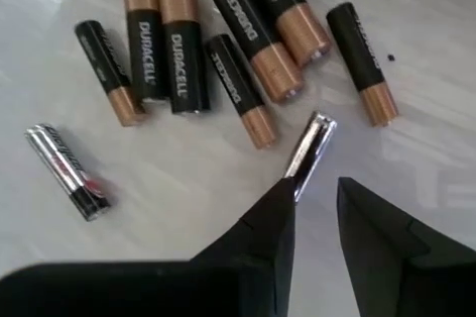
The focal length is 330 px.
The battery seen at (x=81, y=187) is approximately 0.01 m in width.
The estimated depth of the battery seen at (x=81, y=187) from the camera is 0.13 m.
